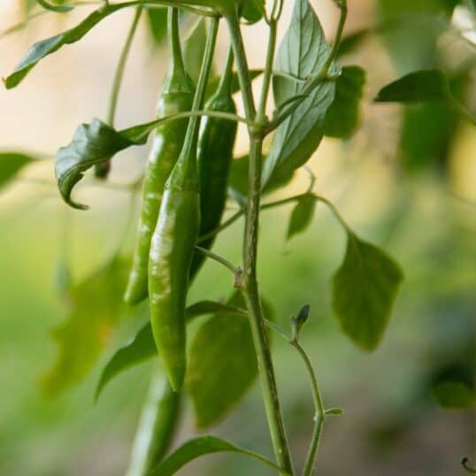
For this image, determine the depth of the broad green leaf located at 148,342. In cm, please. No need to be exact. Don't use digits.
Answer:
forty-eight centimetres
Find the distance between the spot at pixel 306,40 and the camera. In cm, please. No need to be exact. Don't use digits.
Answer:
forty-five centimetres
Please compute the straight-line distance between the broad green leaf located at 148,342 and the green chili pepper located at 179,241. In cm, please. No need to be exact. Don't use digits.
Answer:
seven centimetres
